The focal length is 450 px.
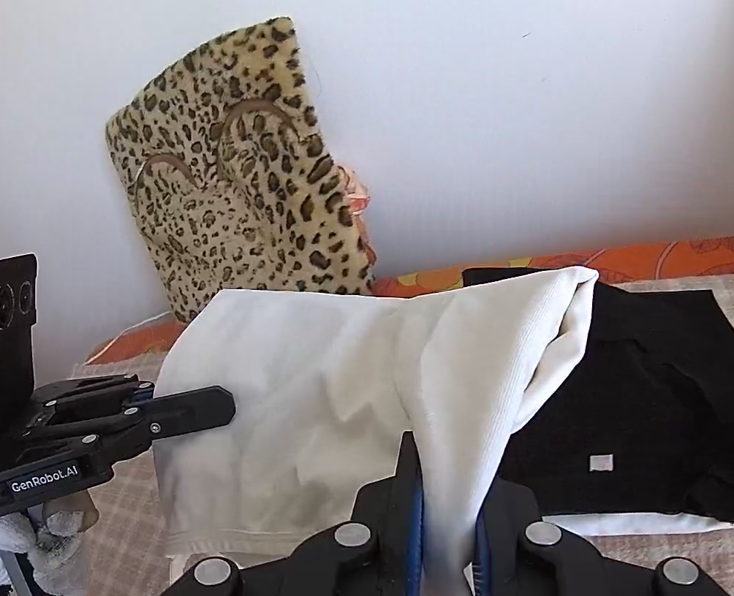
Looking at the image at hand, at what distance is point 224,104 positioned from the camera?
45.9 cm

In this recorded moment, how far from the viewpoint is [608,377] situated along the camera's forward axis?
0.834 feet

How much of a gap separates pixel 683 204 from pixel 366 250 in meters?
0.375

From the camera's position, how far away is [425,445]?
0.340ft

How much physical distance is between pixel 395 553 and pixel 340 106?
48.0 centimetres

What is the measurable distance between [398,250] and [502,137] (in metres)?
0.194

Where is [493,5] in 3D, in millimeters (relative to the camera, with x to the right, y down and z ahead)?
(110, -289, 362)

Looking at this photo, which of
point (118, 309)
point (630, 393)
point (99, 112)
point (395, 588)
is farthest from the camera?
point (118, 309)

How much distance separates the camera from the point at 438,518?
0.088 m

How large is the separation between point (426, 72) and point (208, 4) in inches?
10.92

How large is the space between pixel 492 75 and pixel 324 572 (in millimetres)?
456

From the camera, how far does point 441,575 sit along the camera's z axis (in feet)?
0.281

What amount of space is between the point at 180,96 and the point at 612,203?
1.691 feet

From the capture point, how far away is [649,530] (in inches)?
8.11

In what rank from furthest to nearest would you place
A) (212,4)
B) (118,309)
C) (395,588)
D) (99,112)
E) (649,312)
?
1. (118,309)
2. (99,112)
3. (212,4)
4. (649,312)
5. (395,588)

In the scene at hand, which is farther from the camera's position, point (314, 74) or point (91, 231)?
point (91, 231)

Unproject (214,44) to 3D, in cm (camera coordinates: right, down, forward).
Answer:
(-18.4, -28.9, 43.9)

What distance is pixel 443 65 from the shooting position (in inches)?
16.37

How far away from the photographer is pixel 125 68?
1.661 feet

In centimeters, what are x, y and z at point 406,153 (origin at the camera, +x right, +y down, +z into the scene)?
(4.1, -16.2, 48.7)

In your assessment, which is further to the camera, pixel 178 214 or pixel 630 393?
pixel 178 214

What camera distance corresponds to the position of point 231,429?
18.7cm

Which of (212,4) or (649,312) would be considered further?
(212,4)
